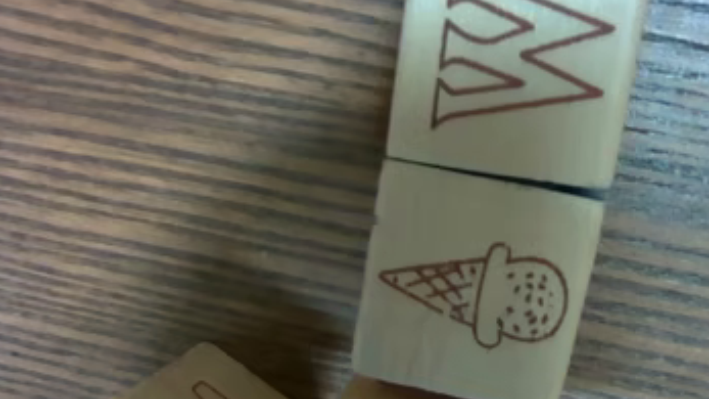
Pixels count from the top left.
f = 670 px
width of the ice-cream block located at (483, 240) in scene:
28 millimeters
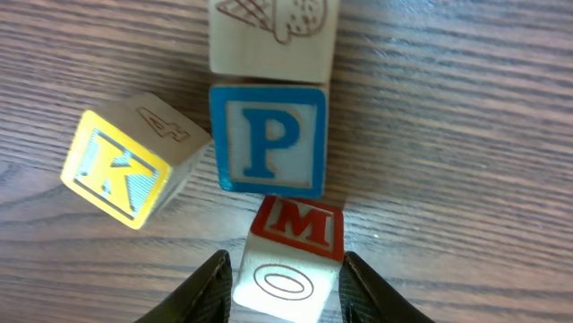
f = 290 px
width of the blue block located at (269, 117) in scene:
29 millimeters
